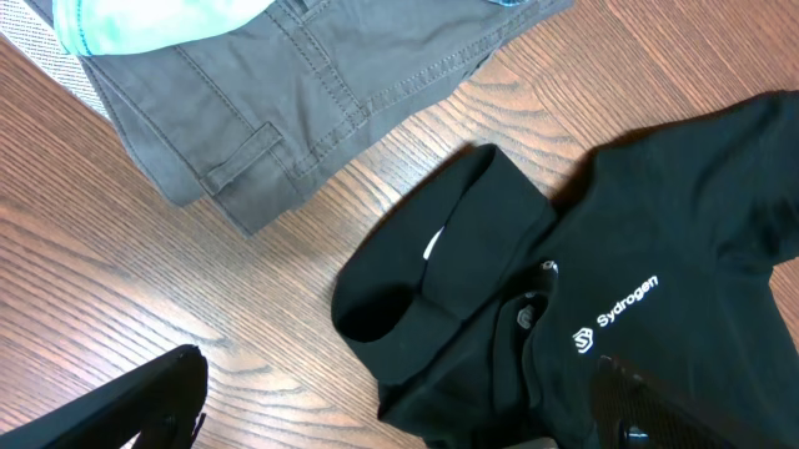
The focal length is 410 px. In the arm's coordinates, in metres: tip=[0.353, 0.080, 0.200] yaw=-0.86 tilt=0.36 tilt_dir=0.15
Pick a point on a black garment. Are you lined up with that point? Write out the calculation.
Black garment: pixel (672, 238)
Spot straight below the gripper: (344, 228)
Offset right in the picture ≈ 0.275 m
Offset up in the picture ≈ -0.013 m
Picture right, in the arm's axes = (cos(yaw), sin(yaw)) = (cos(-0.86), sin(-0.86)) = (0.652, -0.758)
Picture up, in the arm's axes = (-sin(yaw), cos(yaw)) = (0.758, 0.652)
Move = offset right × picture right + offset up × picture up = 0.275 × (0.652, -0.758) + (-0.013) × (0.758, 0.652) = (0.169, -0.217) m
New position = tip + move = (0.353, 0.080) + (0.169, -0.217) = (0.522, -0.137) m
Distance to move = √(0.169² + (-0.217)²) = 0.275 m
Lined up (within 0.02 m)? 0.275 ≥ 0.02, so no
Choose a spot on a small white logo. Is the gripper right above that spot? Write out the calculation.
Small white logo: pixel (583, 337)
Spot straight below the gripper: (344, 228)
Offset right in the picture ≈ 0.196 m
Offset up in the picture ≈ -0.094 m
Picture right, in the arm's axes = (cos(yaw), sin(yaw)) = (cos(-0.86), sin(-0.86)) = (0.652, -0.758)
Picture up, in the arm's axes = (-sin(yaw), cos(yaw)) = (0.758, 0.652)
Move = offset right × picture right + offset up × picture up = 0.196 × (0.652, -0.758) + (-0.094) × (0.758, 0.652) = (0.057, -0.210) m
New position = tip + move = (0.353, 0.080) + (0.057, -0.210) = (0.410, -0.130) m
Distance to move = √(0.057² + (-0.210)²) = 0.218 m
Lined up (within 0.02 m)? 0.218 ≥ 0.02, so no
